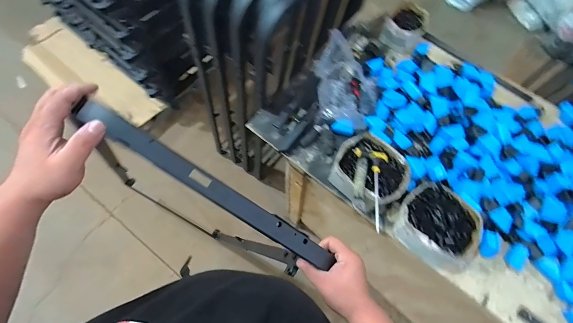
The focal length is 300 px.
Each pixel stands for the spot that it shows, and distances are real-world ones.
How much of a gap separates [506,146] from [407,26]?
17.16 inches

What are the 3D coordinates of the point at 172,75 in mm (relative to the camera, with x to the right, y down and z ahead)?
(-567, -427, 1479)

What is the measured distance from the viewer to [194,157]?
1.628 m

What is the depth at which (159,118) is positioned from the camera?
63.29 inches

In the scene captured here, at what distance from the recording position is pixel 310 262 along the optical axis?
0.475 metres

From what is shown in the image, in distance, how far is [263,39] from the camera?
23.82 inches

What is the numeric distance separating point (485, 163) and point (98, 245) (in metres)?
1.627

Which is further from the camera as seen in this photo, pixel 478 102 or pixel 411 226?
pixel 478 102

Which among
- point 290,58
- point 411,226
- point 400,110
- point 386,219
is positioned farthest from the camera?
point 290,58

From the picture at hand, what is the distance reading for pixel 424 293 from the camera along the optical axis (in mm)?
1008

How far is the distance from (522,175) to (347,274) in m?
0.526

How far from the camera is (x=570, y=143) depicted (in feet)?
2.549

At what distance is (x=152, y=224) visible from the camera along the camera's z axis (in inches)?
60.83

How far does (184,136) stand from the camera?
5.321 ft

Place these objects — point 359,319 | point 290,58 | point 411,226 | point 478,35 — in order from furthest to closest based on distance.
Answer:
point 478,35, point 290,58, point 411,226, point 359,319

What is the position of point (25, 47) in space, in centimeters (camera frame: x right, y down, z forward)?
(-147.8, -64.2, 168.1)

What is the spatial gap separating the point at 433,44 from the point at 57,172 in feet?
3.346

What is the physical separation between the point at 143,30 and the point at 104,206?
0.852 meters

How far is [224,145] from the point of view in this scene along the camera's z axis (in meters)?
1.544

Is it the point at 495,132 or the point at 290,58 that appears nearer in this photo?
the point at 495,132

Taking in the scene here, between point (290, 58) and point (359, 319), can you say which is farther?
point (290, 58)

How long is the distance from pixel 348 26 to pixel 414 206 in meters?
0.652

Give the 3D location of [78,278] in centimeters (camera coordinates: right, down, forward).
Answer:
(-98.0, 55.3, 140.4)
